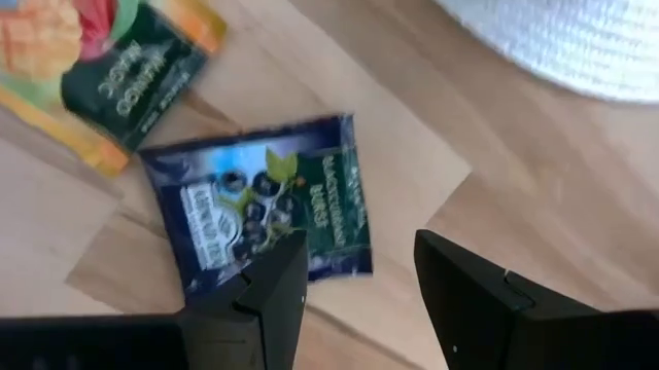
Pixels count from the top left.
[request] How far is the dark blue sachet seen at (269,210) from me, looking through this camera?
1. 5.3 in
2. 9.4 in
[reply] 1
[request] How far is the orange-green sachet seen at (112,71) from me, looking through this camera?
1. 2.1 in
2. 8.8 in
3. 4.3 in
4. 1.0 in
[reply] 3
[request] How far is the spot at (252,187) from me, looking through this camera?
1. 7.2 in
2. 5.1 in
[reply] 2
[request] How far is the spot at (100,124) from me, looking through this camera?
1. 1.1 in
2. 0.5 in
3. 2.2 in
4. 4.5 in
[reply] 4
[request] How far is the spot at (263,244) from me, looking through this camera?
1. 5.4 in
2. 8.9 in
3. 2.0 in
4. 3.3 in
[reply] 1
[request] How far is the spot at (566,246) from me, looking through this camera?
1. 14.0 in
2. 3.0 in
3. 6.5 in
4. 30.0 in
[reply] 3
